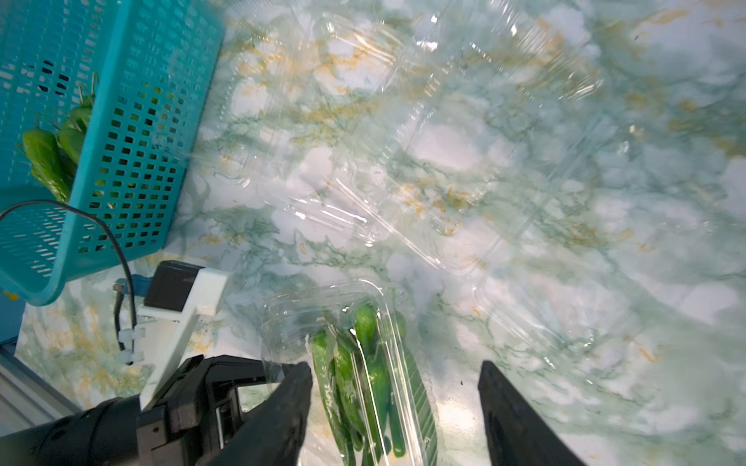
(1) left or right of the gripper, the teal basket at (149,44)?
Solution: left
(2) camera to the teal basket at (149,44) distance pls
(Unit: mm) No need to be exact. Leave out the unit.
Solution: 252
(3) From the wrist camera's point of view, how high or low is the teal basket at (149,44) relative to the gripper's aim, in mm? No need to be exact. Leave out the unit. Positive means down.
Solution: -124
